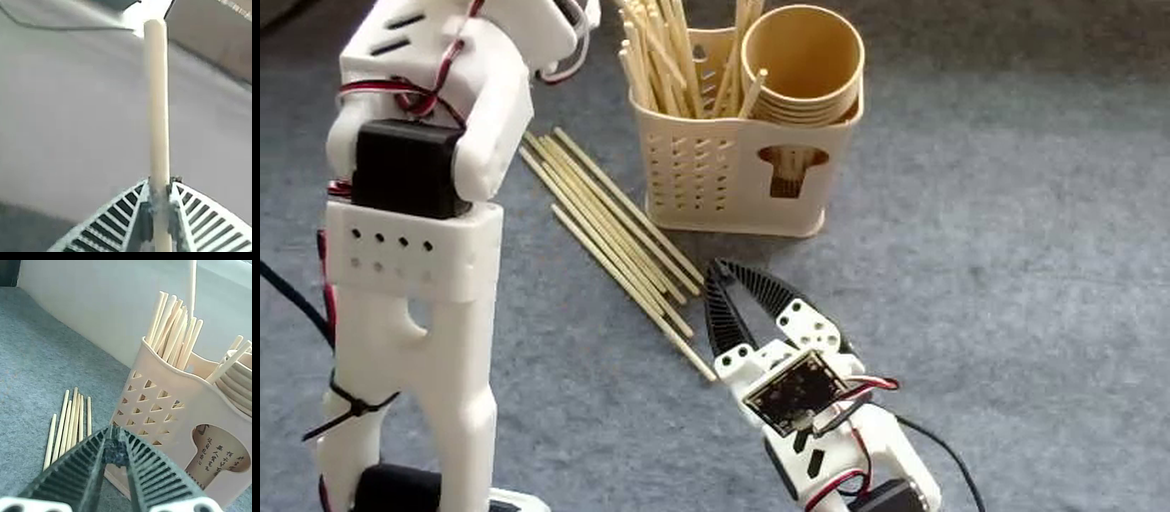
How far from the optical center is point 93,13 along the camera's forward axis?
0.314m

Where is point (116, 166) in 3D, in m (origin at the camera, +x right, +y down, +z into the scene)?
(-0.011, 0.048, 0.457)

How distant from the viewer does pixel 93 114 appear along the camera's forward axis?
16.55 inches

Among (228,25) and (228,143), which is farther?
(228,143)

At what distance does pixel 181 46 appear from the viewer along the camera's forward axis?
1.100 feet

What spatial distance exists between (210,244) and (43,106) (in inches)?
13.60

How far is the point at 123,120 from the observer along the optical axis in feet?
1.387

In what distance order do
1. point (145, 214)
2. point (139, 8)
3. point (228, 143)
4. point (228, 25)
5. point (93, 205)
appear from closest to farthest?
1. point (145, 214)
2. point (228, 25)
3. point (139, 8)
4. point (228, 143)
5. point (93, 205)

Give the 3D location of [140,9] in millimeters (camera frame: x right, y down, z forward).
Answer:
(13, -108, 354)

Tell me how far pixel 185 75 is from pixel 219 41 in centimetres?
5.2

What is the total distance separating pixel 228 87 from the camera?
1.171ft

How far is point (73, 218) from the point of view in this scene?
0.504 m

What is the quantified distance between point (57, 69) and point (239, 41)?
182 mm

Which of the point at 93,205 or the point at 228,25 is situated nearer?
the point at 228,25

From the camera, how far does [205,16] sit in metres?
0.314

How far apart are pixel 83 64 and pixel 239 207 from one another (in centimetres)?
26.8

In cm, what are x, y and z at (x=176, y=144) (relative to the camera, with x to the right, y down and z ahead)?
(5.8, 2.1, 43.4)

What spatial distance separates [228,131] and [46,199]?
0.794 ft

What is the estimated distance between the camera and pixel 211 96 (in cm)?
38.4

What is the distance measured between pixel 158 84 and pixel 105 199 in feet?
1.254

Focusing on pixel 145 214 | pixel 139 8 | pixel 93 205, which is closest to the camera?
pixel 145 214

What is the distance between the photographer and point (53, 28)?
318 mm
